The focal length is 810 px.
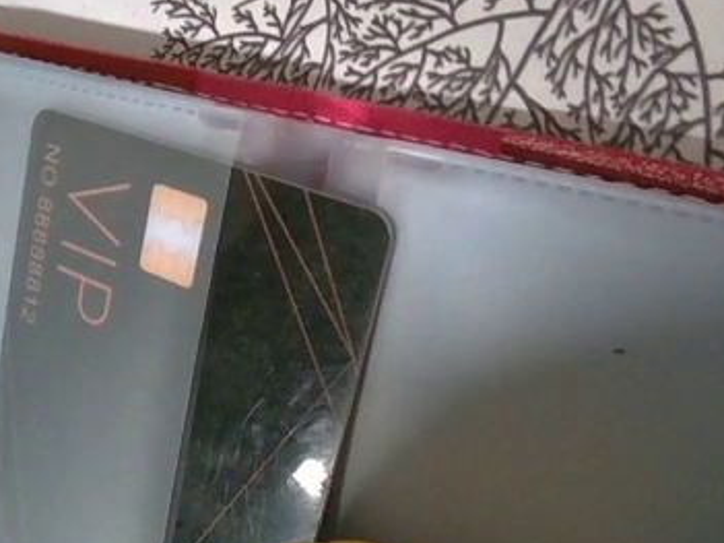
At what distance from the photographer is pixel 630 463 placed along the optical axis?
8.1 cm

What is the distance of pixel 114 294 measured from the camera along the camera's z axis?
11.1cm

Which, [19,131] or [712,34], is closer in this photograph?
[712,34]

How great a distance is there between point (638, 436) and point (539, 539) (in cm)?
1.6

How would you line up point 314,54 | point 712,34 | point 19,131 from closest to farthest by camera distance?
1. point 712,34
2. point 314,54
3. point 19,131

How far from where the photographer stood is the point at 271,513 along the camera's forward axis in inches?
3.95

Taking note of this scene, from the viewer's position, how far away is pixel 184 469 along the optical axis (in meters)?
0.106

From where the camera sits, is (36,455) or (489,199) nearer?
(489,199)

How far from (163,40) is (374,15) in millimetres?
33

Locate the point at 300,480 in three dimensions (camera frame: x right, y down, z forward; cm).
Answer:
(-0.8, 2.5, 9.8)

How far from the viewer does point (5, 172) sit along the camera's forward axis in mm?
120

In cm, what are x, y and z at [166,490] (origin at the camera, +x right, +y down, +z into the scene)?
(-2.7, 3.0, 10.8)

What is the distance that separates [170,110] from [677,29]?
0.061 m

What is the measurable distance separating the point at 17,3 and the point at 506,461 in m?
0.101

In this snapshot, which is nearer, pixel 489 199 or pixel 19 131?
pixel 489 199

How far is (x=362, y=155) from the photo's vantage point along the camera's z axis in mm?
93

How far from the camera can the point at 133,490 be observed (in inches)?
4.37

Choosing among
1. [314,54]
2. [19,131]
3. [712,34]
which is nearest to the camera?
[712,34]

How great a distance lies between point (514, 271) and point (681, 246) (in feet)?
0.054

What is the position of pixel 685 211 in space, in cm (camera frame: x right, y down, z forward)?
(3.0, -0.6, 7.7)

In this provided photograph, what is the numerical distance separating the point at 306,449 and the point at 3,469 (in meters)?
0.058

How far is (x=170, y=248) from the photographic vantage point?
0.345 ft

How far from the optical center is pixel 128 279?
0.109 metres
